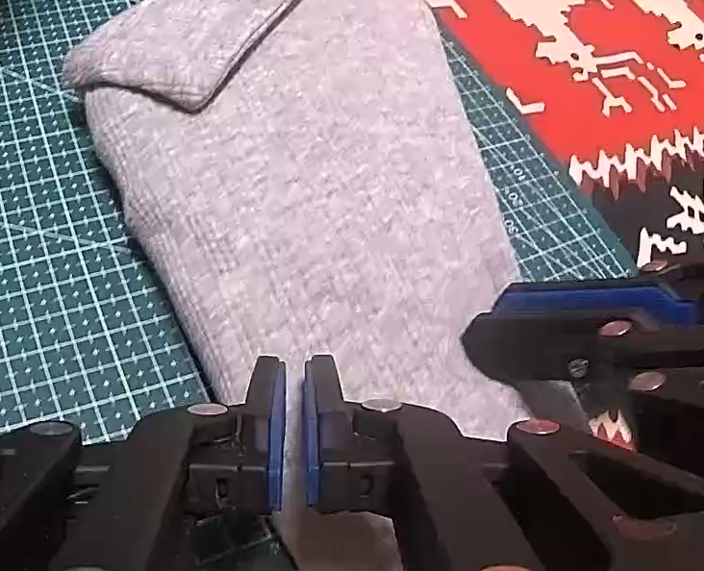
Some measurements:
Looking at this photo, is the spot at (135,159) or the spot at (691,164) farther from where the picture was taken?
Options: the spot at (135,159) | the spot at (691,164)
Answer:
the spot at (691,164)
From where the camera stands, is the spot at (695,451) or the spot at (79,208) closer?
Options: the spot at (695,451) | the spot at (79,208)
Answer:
the spot at (695,451)
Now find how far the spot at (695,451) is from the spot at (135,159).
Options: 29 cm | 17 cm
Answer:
17 cm
